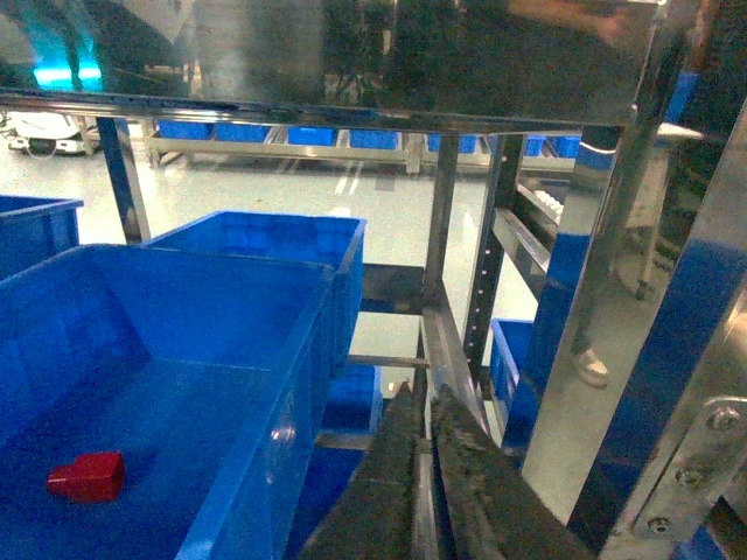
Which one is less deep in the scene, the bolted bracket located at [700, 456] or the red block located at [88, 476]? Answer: The nearer one is the bolted bracket.
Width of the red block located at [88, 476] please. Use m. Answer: roughly 0.044 m
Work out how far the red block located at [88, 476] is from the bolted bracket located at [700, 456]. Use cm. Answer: Somewhere around 48.1 cm.
